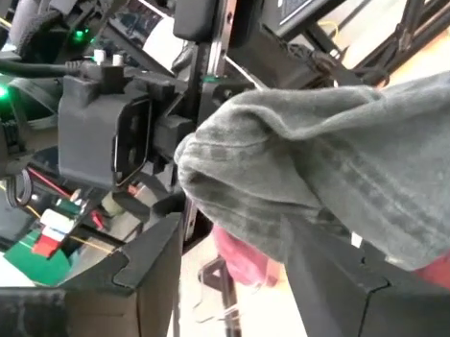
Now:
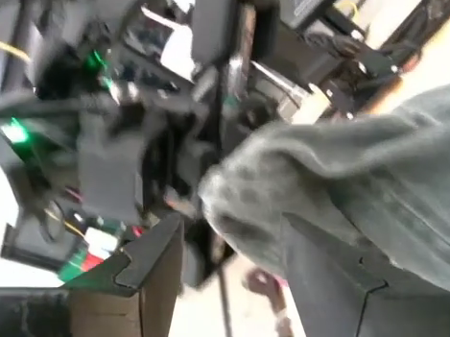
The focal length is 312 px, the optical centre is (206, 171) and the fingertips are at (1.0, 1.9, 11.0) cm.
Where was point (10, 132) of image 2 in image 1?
out of view
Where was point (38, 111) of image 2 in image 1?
[22, 68]
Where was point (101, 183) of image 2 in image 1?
[79, 145]
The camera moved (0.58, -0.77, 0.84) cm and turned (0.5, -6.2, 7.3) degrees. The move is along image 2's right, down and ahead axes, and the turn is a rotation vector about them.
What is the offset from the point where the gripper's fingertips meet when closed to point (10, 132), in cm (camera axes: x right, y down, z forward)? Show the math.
In image 1: out of view, so can't triangulate
Depth by eye ≈ 17.8 cm
Right of the camera = (x − centre x) × depth ÷ focal length = (10 − 206) × 17.8 ÷ 312 = -11.2 cm
Down from the camera = (y − centre y) × depth ÷ focal length = (132 − 171) × 17.8 ÷ 312 = -2.2 cm
Offset = (right, down, depth) − fingertips = (-11.2, -2.2, 17.8) − (1.0, 1.9, 11.0) = (-12.2, -4.1, 6.8) cm
If I closed now, would that point be between the fingertips? no
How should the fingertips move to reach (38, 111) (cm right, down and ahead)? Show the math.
In image 1: (22, 68)
Lens distortion: small
With the camera's turn undone = (22, 68) rotated by (-0.5, 6.2, -7.3) degrees = (55, 97)
Disparity in x = 55 − 38 = 17 px
Pixels from centre = 55 − 206 = -151 px
Depth = (focal length × move right − pixels from centre × move ahead) ÷ disparity = (312 × 0.58 − (-151) × 0.84) ÷ 17 = (180.96 − (-126.84)) ÷ 17 = 307.8 ÷ 17 = 18.1 cm
Right of the camera = (x − centre x) × depth ÷ focal length = (38 − 206) × 18.1 ÷ 312 = -9.7 cm
Down from the camera = (y − centre y) × depth ÷ focal length = (111 − 171) × 18.1 ÷ 312 = -3.5 cm
Offset = (right, down, depth) − fingertips = (-9.7, -3.5, 18.1) − (1.0, 1.9, 11.0) = (-10.7, -5.4, 7.1) cm
If I closed now, would that point be between the fingertips? no
